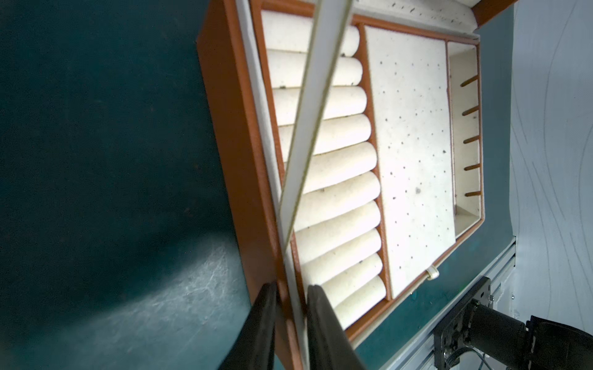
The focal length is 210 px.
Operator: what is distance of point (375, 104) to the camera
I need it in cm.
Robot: 12.3 cm
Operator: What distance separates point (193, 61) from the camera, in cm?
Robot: 11.6 cm
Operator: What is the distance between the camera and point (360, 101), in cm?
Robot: 11.9 cm
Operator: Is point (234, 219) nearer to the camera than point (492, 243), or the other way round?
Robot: point (234, 219)
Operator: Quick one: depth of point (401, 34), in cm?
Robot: 13.4 cm
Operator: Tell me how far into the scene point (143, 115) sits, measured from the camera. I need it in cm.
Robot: 10.6 cm
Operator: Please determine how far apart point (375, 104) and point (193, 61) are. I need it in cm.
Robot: 10.7 cm
